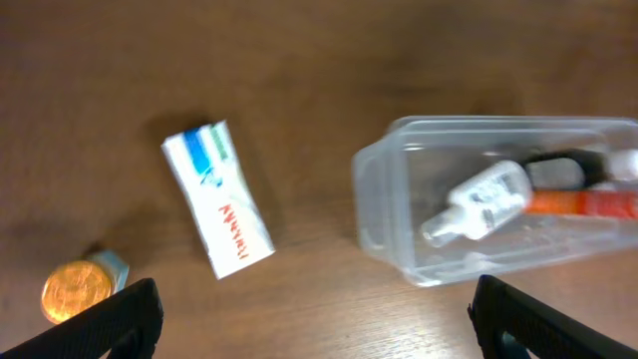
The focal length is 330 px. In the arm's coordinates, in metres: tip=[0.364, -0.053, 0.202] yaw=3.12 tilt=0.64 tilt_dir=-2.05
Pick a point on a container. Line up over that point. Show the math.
Container: at (433, 151)
Going straight down, the gripper lands at: (248, 242)
Error right in the image ≈ 0.208 m
Error up in the image ≈ 0.099 m
Image right, in the arm's axes = (cos(yaw), sin(yaw)) = (cos(3.12), sin(3.12)) = (-1.000, 0.022)
Image up, in the arm's axes = (-sin(yaw), cos(yaw)) = (-0.022, -1.000)
Move = error right × image right + error up × image up = 0.208 × (-1.000, 0.022) + 0.099 × (-0.022, -1.000) = (-0.210, -0.094) m
Target = tip + move = (0.364, -0.053) + (-0.210, -0.094) = (0.154, -0.147) m
Distance to move = √((-0.210)² + (-0.094)²) = 0.230 m
Lined up before the move (within 0.02 m)? 0.230 ≥ 0.02, so no
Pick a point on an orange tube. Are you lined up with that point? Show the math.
Orange tube: at (592, 203)
Going straight down, the gripper lands at: (248, 242)
Error right in the image ≈ 0.341 m
Error up in the image ≈ 0.037 m
Image right, in the arm's axes = (cos(yaw), sin(yaw)) = (cos(3.12), sin(3.12)) = (-1.000, 0.022)
Image up, in the arm's axes = (-sin(yaw), cos(yaw)) = (-0.022, -1.000)
Move = error right × image right + error up × image up = 0.341 × (-1.000, 0.022) + 0.037 × (-0.022, -1.000) = (-0.342, -0.029) m
Target = tip + move = (0.364, -0.053) + (-0.342, -0.029) = (0.022, -0.082) m
Distance to move = √((-0.342)² + (-0.029)²) = 0.343 m
Lined up (within 0.02 m)? 0.343 ≥ 0.02, so no
